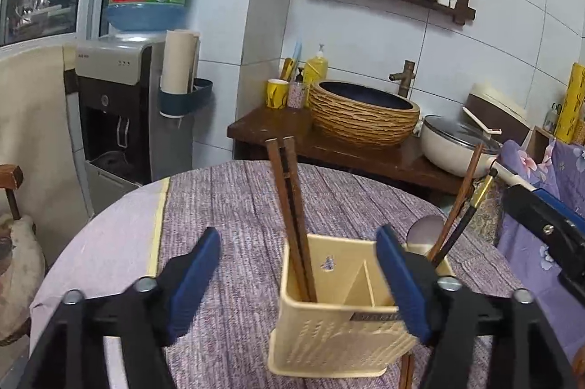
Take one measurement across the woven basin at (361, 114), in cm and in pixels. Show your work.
Actual size: about 33.6 cm
Edge pixels: (309, 101), (412, 129)
Size in pixels = sqrt((412 - 309)^2 + (129 - 101)^2) = 107 px
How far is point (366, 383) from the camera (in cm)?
21.5
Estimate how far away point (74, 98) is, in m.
0.657
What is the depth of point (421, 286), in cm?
7.6
